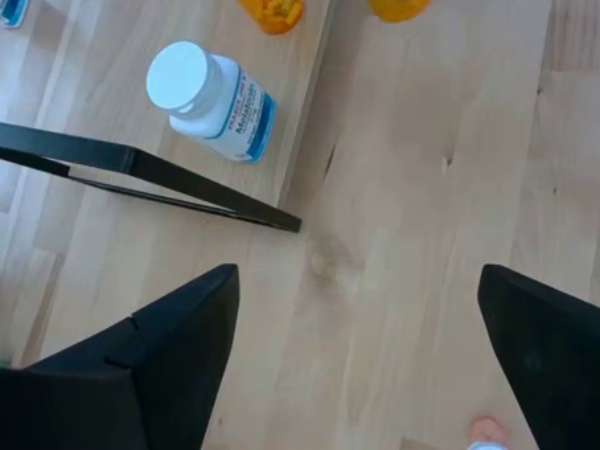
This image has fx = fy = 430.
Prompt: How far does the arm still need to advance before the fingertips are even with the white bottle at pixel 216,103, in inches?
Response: 5.9

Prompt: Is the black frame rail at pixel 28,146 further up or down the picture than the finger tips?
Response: up

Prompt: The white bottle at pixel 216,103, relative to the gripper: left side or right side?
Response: left

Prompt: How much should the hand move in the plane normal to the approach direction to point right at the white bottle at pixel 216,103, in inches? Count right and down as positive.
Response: (-2.7, -1.3)

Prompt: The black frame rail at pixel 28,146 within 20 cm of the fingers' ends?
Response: yes

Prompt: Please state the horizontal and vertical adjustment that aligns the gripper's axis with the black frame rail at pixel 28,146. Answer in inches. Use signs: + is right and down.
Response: (-5.3, -0.9)

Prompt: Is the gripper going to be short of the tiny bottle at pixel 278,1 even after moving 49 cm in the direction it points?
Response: no

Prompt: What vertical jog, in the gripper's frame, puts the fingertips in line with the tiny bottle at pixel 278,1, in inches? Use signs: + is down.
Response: -3.7

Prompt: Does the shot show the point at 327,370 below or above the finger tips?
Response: below

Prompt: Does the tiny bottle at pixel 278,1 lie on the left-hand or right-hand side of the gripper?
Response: left

